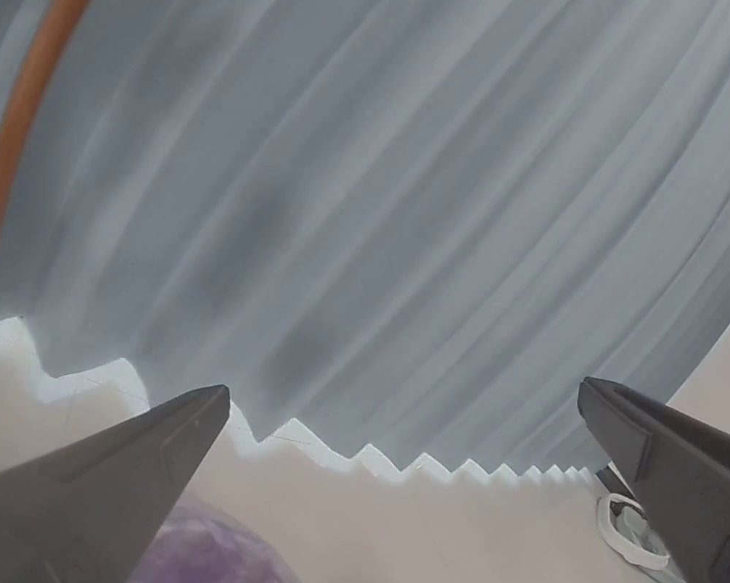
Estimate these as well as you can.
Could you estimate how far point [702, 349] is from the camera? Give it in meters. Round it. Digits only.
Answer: 1.37
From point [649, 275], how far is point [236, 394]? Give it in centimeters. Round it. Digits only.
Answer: 102
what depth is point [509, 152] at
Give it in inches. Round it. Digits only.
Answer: 20
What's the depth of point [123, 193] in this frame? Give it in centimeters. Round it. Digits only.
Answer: 38
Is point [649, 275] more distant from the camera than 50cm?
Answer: Yep.
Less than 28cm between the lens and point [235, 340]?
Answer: Nope.
